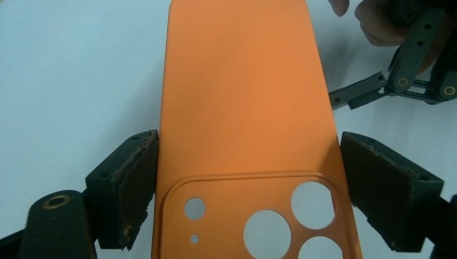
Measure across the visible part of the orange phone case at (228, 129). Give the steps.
Actual size ≈ 6.6 cm
Opposite edges: (160, 129), (335, 129)
Size in pixels = 335 - 160 = 175 px
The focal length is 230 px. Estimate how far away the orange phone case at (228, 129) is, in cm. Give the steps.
Depth = focal length × actual size / size in pixels = 230 × 6.6 / 175 = 8.7 cm
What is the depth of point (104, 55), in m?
0.239
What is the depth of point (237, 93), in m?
0.093
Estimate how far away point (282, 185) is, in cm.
8.0
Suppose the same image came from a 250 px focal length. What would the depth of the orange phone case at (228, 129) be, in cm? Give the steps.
Depth = focal length × actual size / size in pixels = 250 × 6.6 / 175 = 9.4 cm
